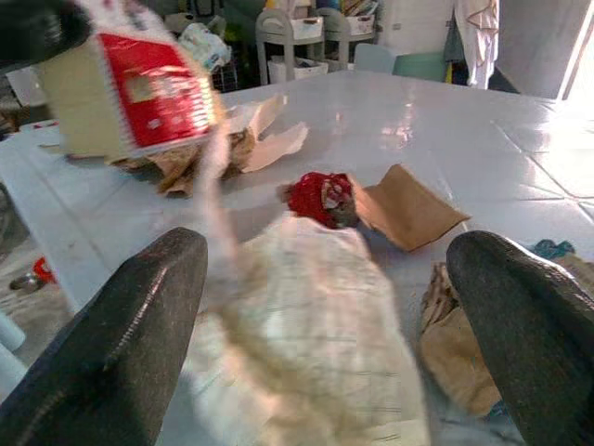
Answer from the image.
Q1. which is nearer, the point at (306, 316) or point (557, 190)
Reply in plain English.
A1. The nearer one is the point at (306, 316).

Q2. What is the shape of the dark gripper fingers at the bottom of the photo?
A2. They are long and thick with rounded tips.

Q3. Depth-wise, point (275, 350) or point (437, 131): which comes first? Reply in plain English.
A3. The nearer one is point (275, 350).

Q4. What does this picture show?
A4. Two dark gripper fingers reach over a light, shiny tabletop scattered with a pale cloth-like sheet, pieces of brown paper or cardboard and other crumpled items, with a blurry red and yellowish object at the upper left and chairs or carts in the background.

